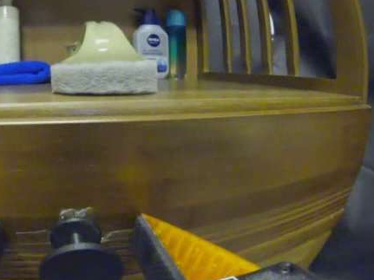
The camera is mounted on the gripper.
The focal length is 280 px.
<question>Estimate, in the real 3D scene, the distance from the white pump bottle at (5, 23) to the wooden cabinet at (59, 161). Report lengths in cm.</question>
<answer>Close to 40.8 cm.</answer>
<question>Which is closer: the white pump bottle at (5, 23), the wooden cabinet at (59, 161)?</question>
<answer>The wooden cabinet is closer.</answer>
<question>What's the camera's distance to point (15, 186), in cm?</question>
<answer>About 11.8 cm.</answer>
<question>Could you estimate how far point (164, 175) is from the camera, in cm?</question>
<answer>15.3 cm or so.</answer>
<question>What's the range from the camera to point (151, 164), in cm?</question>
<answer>It's roughly 14.7 cm from the lens.</answer>
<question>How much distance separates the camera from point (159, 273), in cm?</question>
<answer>Close to 11.2 cm.</answer>
